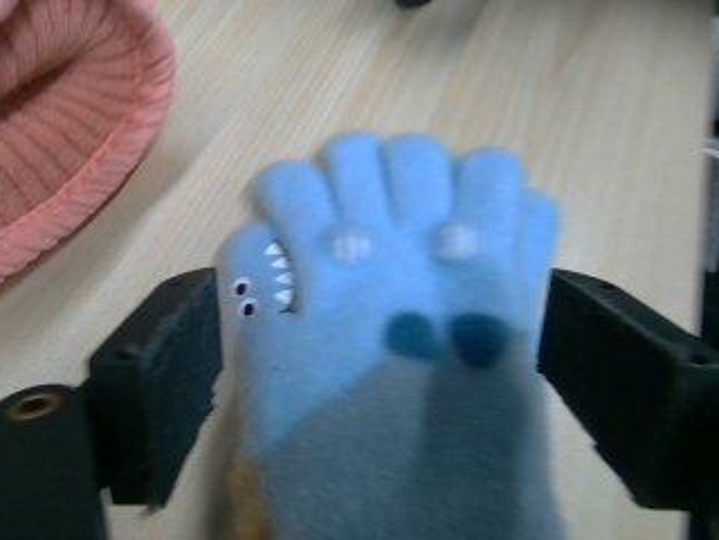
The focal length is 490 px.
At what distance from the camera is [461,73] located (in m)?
0.19

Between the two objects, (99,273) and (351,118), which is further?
(351,118)

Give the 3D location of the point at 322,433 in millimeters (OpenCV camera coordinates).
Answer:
(-7, 29, 86)

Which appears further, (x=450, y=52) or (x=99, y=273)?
(x=450, y=52)

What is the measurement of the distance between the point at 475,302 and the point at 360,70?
0.11m

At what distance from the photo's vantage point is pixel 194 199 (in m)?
0.14

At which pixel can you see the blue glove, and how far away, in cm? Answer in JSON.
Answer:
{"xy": [392, 338], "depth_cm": 9.9}

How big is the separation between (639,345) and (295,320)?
6.1 cm

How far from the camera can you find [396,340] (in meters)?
0.10

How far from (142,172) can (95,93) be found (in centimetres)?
2.6

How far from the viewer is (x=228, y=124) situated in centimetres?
15.3

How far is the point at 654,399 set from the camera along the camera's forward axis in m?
0.07

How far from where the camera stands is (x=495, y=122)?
0.591 ft

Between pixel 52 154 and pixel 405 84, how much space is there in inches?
4.65

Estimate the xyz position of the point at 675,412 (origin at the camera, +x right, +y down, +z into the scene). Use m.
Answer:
(0.043, 0.020, 0.068)

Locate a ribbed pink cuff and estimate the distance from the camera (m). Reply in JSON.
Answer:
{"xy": [1, 169], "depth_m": 0.107}

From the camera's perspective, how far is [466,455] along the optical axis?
8.7 cm

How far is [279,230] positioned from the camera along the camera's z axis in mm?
120
